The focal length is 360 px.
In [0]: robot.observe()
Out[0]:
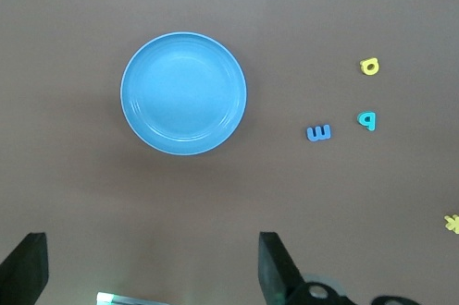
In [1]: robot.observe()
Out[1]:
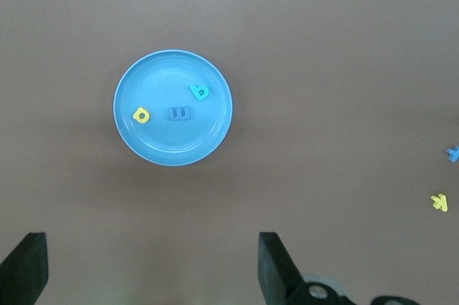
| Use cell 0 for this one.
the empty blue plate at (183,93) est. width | 20 cm |
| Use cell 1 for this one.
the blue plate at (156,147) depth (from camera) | 63 cm |
